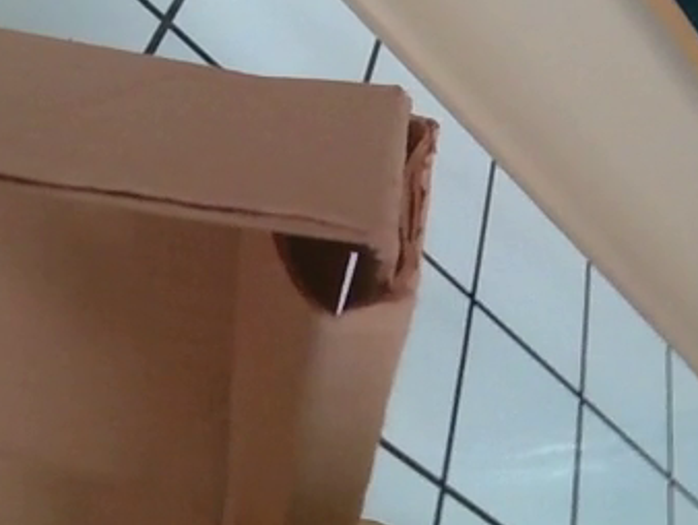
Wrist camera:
more remote of point (480, 360) and point (110, 11): Point (480, 360).
point-to-point distance point (618, 486)–point (110, 11): 36.2 cm.
point (238, 38) distance to camera: 34.3 cm.
Euclidean distance point (649, 116) to point (36, 11): 33.6 cm.
